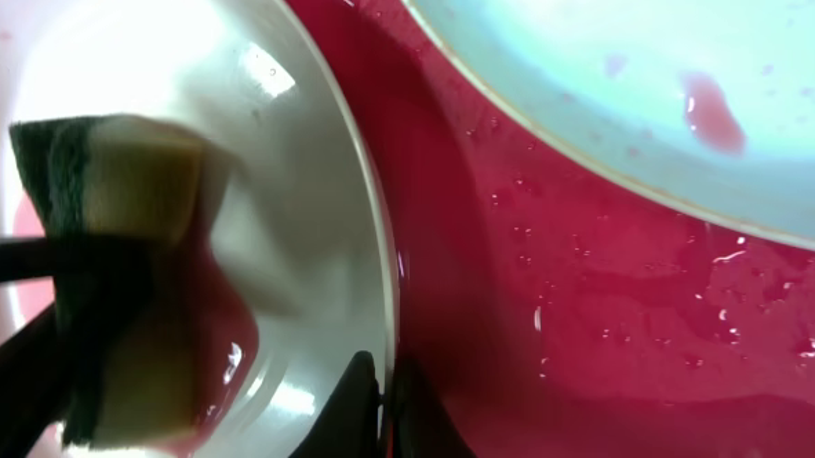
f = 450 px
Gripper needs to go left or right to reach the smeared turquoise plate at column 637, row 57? right
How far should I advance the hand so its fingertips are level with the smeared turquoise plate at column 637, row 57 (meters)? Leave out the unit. 0.011
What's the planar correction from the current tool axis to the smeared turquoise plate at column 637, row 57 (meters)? right: 0.045 and up: 0.063
